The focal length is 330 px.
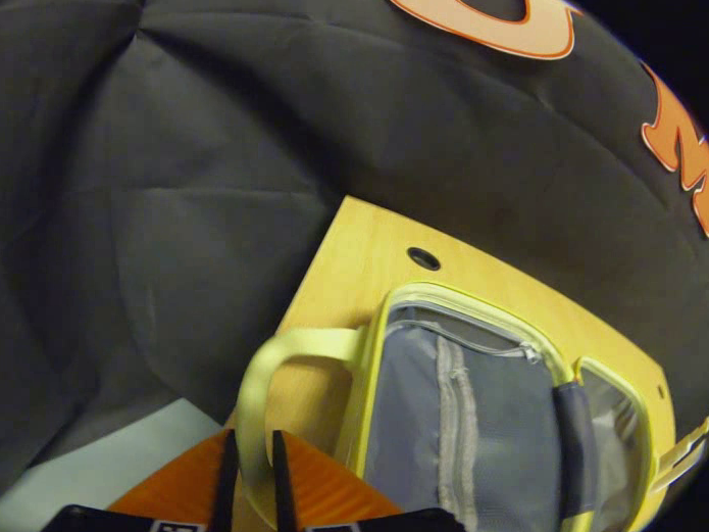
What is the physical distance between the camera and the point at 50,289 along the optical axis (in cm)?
34.2

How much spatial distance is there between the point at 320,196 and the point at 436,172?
0.735 feet

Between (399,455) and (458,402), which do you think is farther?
(458,402)

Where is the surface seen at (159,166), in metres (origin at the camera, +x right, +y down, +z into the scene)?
(-0.299, -0.196, 0.440)

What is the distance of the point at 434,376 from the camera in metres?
0.246

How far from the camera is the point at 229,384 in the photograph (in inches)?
31.07

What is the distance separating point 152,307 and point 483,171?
27.24 inches

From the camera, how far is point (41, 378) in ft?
1.139

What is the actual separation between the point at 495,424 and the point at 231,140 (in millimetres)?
558

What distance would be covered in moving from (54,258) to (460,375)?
555mm

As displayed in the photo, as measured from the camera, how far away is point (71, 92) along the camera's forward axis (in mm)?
253

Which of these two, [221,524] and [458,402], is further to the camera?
[458,402]

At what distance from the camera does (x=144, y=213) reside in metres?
0.466

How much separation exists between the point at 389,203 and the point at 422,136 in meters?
0.165

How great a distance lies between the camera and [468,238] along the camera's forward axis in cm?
60.2

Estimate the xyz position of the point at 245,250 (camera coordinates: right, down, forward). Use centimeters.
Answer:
(-20.7, -3.6, 60.1)

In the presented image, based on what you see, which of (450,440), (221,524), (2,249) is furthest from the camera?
(2,249)

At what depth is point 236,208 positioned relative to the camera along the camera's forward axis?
1.809ft

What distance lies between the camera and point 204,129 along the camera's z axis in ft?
1.474

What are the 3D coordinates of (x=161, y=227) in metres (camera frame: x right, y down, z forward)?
(-0.329, -0.087, 0.495)

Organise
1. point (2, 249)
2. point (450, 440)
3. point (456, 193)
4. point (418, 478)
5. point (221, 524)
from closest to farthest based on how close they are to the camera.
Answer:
point (221, 524)
point (418, 478)
point (450, 440)
point (2, 249)
point (456, 193)

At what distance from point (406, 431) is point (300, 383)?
0.084 m
